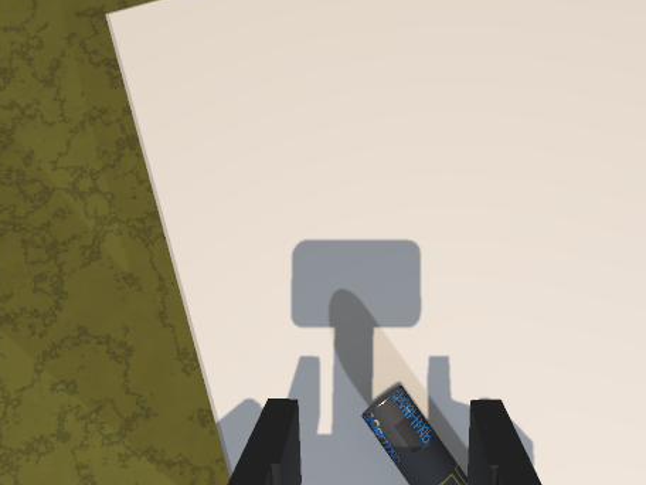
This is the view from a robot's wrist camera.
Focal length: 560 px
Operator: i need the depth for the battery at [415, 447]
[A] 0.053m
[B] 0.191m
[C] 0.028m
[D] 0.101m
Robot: B
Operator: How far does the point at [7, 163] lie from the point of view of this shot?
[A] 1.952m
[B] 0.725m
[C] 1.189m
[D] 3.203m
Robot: C
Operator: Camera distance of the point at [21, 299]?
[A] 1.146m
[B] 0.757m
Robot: A
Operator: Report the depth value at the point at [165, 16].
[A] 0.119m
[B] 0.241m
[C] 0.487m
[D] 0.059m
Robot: B
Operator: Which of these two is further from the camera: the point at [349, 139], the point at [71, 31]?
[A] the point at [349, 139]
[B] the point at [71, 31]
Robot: B
